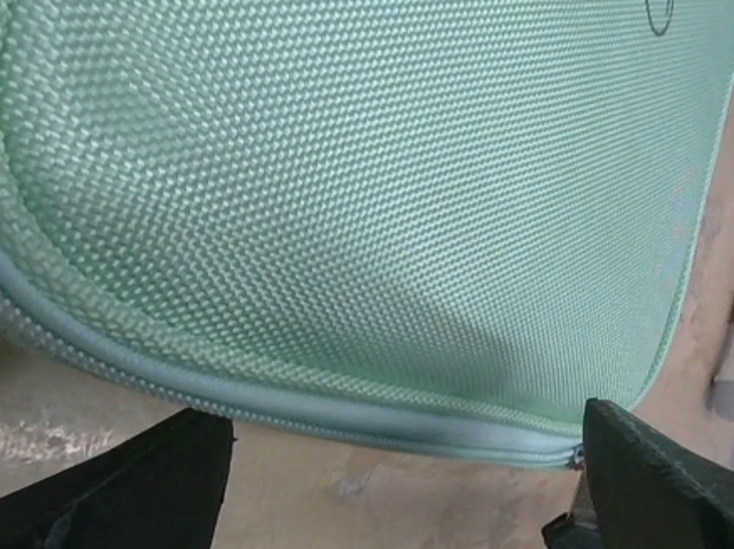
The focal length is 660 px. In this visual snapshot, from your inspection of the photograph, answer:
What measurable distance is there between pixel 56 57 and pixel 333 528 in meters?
0.206

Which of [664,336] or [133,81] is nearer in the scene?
[133,81]

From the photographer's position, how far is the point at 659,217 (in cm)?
19.4

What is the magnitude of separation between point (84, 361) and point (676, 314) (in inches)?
7.67

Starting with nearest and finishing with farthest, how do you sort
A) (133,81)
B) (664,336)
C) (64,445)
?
(133,81), (64,445), (664,336)

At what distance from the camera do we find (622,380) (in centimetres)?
20.0

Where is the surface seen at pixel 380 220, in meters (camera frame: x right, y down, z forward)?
(0.003, -0.009, 0.118)

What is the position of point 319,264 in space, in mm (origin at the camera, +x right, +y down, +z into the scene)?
(-8, -2, 112)

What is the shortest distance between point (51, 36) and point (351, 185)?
0.048 m

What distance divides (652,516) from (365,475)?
0.172 m

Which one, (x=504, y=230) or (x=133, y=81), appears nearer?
(x=133, y=81)

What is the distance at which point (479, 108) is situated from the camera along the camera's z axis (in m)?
0.129

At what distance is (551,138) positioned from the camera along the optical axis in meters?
0.147

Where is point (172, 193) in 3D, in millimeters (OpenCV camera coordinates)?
(-27, -11, 95)

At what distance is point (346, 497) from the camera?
25.1cm

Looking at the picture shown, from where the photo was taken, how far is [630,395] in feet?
0.680

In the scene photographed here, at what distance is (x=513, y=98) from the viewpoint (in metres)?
0.135

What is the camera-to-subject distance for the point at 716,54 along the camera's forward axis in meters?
0.200

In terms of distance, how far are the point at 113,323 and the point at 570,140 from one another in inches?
4.28

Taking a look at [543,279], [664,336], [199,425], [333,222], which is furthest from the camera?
[664,336]

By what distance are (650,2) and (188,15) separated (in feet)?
0.407

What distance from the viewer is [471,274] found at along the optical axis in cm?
13.7

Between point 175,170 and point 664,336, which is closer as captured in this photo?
point 175,170
